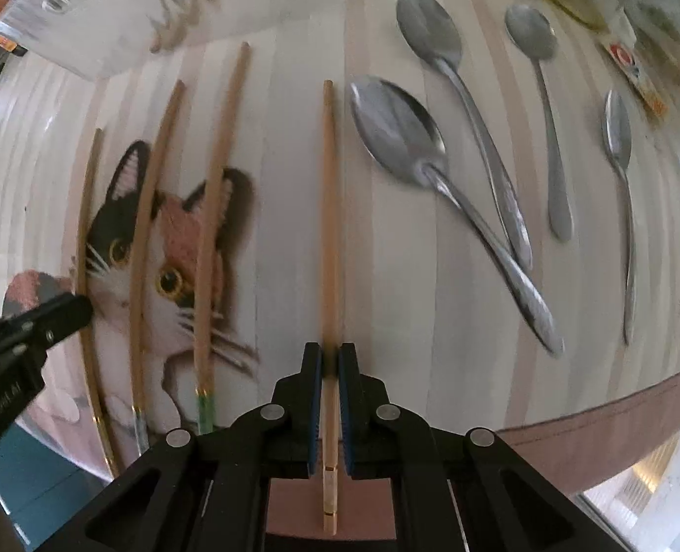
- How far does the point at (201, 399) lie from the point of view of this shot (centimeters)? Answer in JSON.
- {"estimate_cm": 12.6}
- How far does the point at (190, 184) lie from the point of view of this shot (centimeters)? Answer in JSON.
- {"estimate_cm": 12.8}
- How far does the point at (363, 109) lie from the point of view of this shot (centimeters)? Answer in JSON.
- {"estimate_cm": 11.5}
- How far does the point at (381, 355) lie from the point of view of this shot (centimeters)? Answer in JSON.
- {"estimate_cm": 12.6}
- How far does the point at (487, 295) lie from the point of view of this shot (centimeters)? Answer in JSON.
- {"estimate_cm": 12.5}
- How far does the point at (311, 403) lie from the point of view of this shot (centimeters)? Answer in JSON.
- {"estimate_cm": 8.1}
